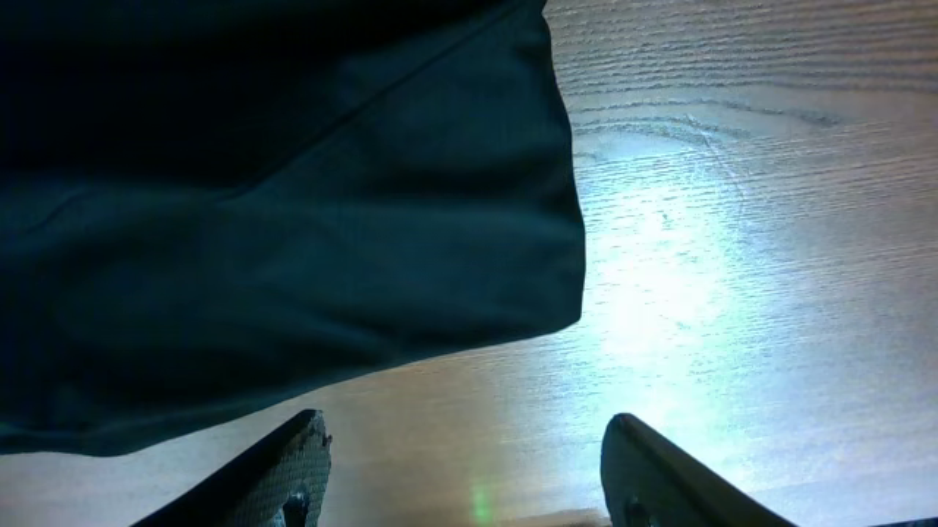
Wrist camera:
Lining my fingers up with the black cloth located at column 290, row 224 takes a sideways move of 0.073 meters to the left.
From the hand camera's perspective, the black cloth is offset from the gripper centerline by 0.003 meters up.
